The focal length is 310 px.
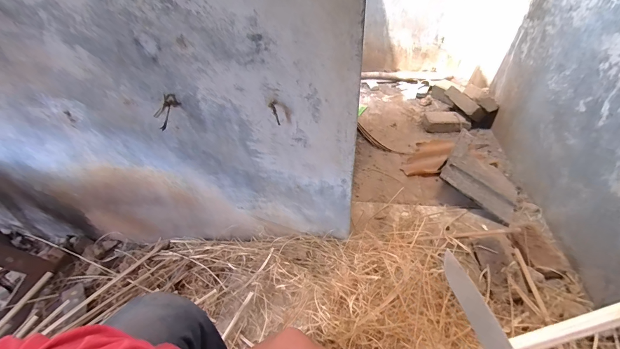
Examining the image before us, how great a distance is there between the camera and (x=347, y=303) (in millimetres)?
859

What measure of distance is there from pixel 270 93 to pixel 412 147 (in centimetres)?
93.7

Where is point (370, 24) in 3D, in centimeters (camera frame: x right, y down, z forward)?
(36.5, -89.8, 185.6)

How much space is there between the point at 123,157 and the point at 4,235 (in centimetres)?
73.1

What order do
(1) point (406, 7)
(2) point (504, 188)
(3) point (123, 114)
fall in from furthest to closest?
1. (1) point (406, 7)
2. (2) point (504, 188)
3. (3) point (123, 114)

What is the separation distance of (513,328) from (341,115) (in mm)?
725

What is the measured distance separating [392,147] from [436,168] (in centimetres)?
22.7

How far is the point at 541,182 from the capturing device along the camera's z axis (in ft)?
3.771

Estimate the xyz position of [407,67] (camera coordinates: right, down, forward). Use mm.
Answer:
(623, -683, 1970)

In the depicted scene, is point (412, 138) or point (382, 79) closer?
point (412, 138)

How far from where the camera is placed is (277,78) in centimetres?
65.5

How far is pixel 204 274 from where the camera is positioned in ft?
3.269

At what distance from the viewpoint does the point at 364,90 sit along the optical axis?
1.851 meters

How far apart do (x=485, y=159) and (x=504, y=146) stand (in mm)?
122

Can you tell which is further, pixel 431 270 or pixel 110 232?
pixel 110 232

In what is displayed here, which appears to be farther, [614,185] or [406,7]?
[406,7]

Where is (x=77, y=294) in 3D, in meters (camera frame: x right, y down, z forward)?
(-0.759, 0.392, 1.008)

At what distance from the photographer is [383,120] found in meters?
1.600

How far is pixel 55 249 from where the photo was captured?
1.127 metres

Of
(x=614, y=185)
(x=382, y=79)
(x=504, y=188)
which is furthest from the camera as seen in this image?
(x=382, y=79)

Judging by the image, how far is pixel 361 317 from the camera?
2.608 ft

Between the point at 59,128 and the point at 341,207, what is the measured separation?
0.803 meters

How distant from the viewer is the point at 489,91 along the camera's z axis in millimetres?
1497
